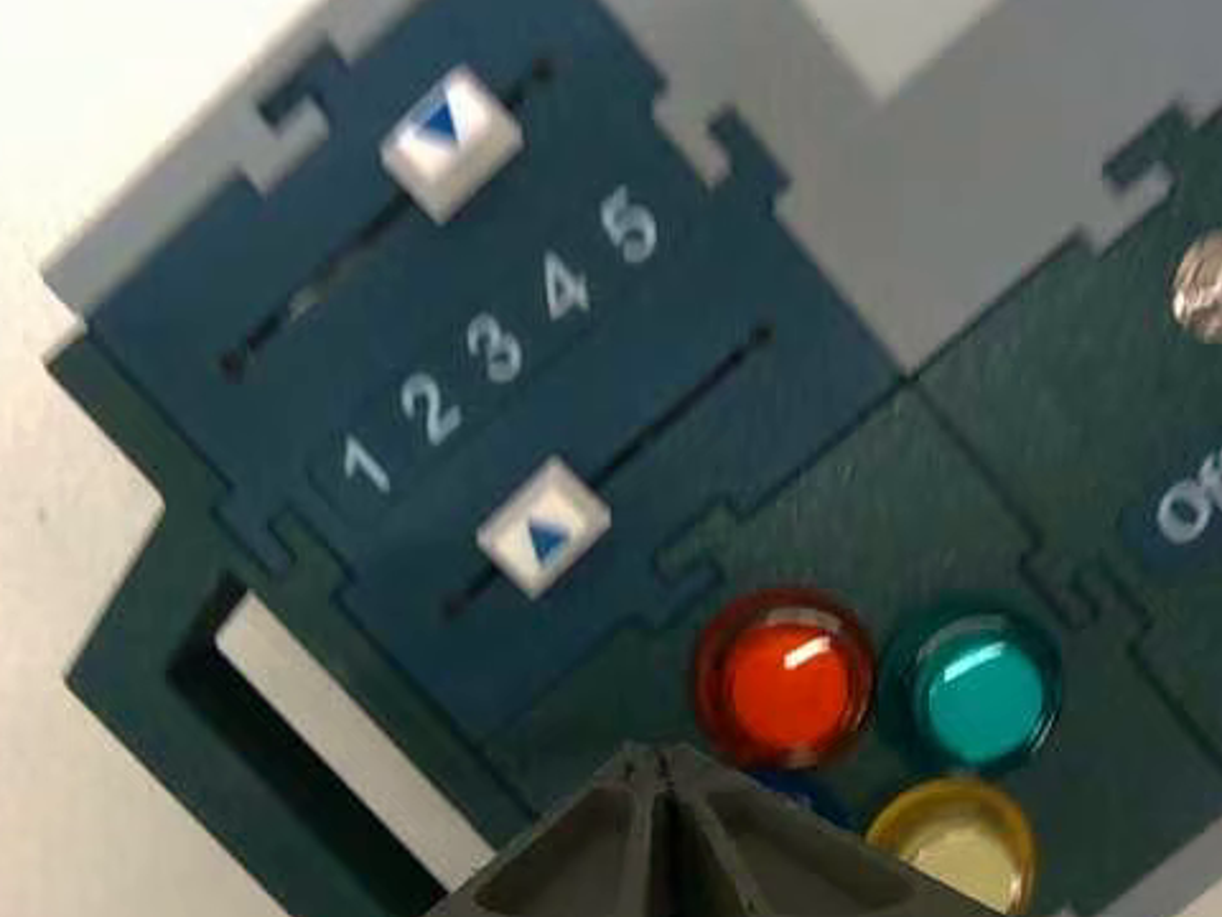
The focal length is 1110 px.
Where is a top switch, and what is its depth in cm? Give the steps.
Location: (454, 141)
Edge pixels: (405, 187), (495, 100)
Size in pixels = sqrt((495 - 405)^2 + (187 - 100)^2) = 125 px
Physical size: about 2.0 cm
Distance = focal length * physical size / size in pixels = 1110 * 2.0 / 125 = 17.8 cm
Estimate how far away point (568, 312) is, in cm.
18.4
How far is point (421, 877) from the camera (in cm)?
21.9
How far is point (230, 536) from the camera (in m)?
0.189
